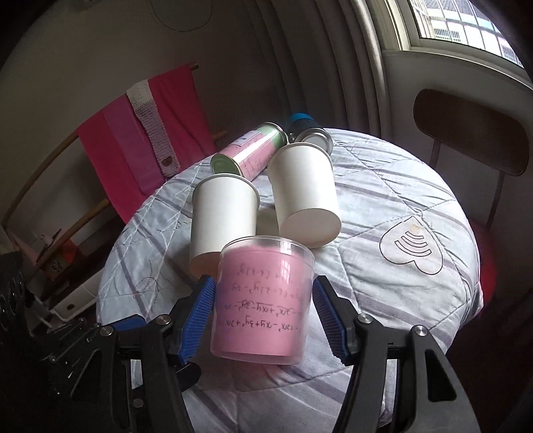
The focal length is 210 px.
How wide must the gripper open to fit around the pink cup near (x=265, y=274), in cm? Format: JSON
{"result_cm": 5.4}
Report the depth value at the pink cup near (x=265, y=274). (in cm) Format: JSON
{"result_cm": 10.4}
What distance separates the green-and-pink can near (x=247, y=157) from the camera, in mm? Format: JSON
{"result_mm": 281}
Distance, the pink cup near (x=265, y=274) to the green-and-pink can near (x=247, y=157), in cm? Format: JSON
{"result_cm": 21.9}
